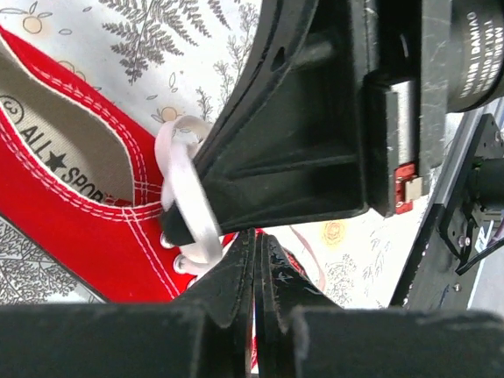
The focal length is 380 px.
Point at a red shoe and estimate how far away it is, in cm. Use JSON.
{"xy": [42, 133], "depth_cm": 16.9}
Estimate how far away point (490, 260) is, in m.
0.504
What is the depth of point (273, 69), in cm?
12.3
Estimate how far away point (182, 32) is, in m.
0.234
